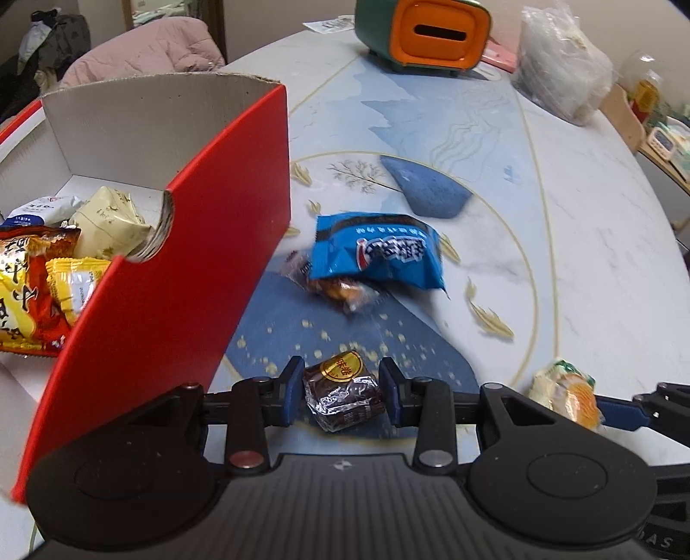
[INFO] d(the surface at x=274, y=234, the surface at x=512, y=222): 20.4 cm
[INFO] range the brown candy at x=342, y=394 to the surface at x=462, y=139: 31.3 cm
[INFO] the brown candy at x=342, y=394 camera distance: 13.7 cm
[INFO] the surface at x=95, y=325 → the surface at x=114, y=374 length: 2.0 cm
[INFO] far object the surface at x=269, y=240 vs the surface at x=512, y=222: The surface at x=512, y=222
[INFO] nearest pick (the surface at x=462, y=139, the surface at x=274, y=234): The surface at x=274, y=234
